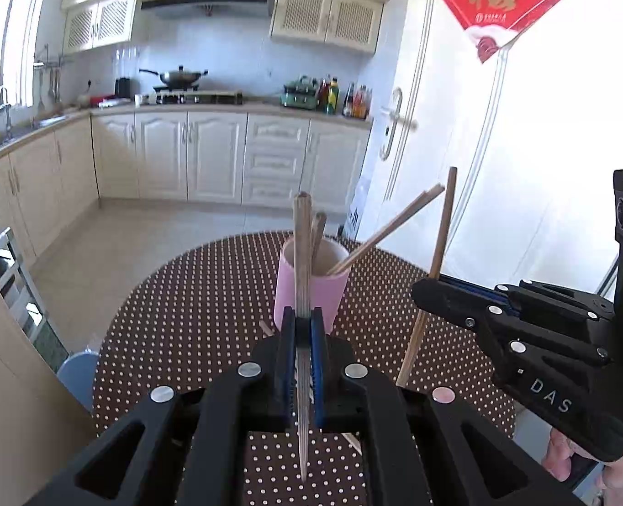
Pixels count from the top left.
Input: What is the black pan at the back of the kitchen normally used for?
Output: Cooking food
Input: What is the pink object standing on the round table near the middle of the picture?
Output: It is a pink cup holding wooden sticks.
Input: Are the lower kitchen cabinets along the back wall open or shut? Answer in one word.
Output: Shut
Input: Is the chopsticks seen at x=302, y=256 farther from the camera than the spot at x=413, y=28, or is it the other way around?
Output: the spot at x=413, y=28
